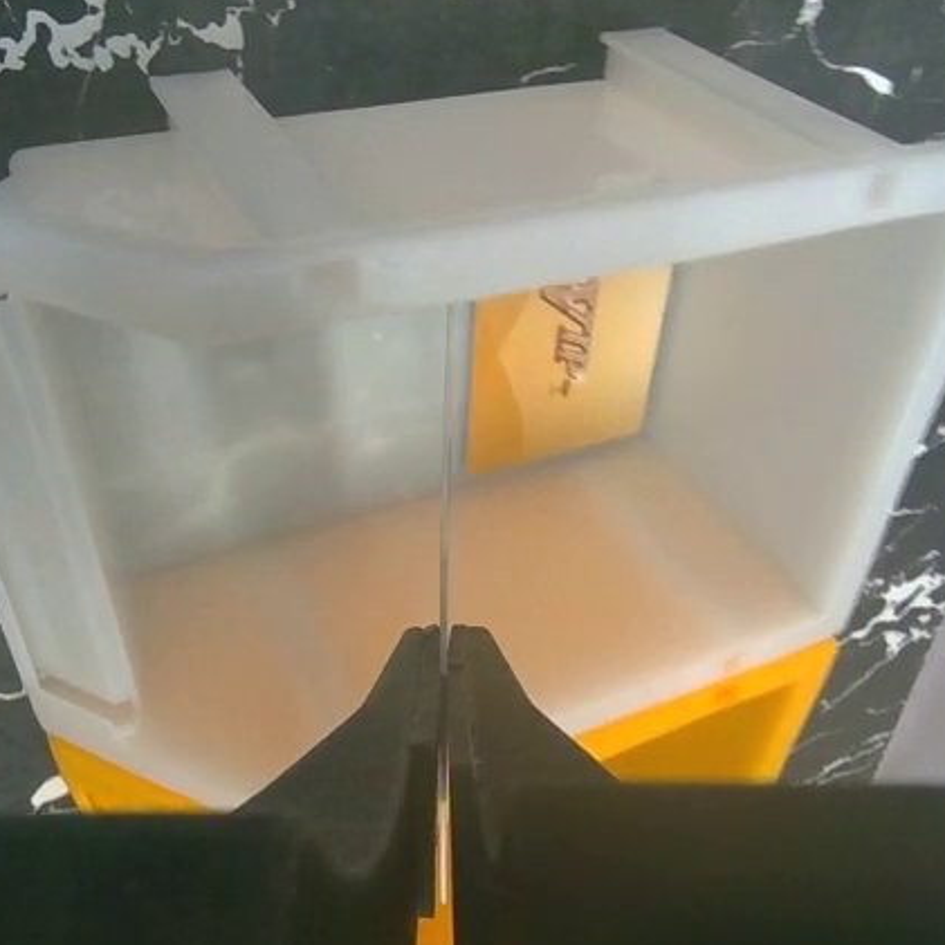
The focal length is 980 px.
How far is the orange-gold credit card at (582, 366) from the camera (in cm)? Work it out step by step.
Real span ≈ 4.9 cm
Edge pixels: (471, 387), (657, 353)
Span in the image = √((657 - 471)² + (387 - 353)²) = 189 px
Depth = focal length · real span / span in the image = 980 · 4.9 / 189 = 25.4 cm
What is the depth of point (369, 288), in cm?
12.1
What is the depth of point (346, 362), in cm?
21.8
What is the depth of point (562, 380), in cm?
24.3
